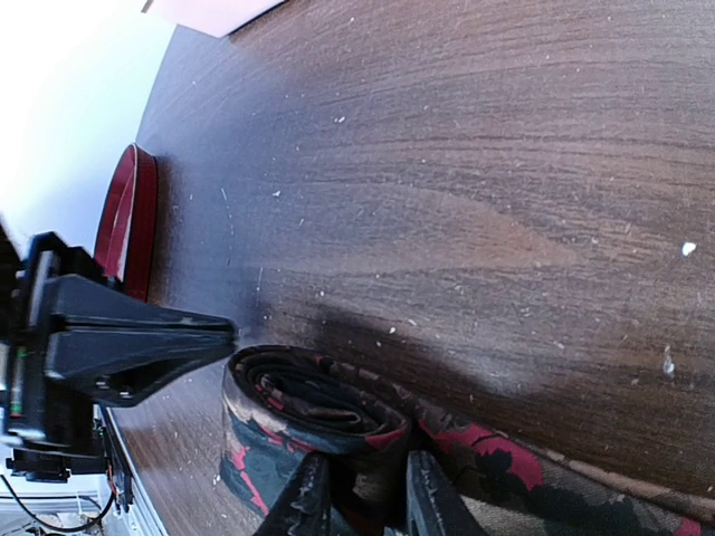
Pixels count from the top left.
Find the depth of point <95, 255>.
About 0.477 m from the camera.
What's the camera's distance to point <411, 460>?
I'd say 0.084 m.
Check whether the distance from the camera to point <613, 37> is below 0.13 m. Answer yes or no.
yes
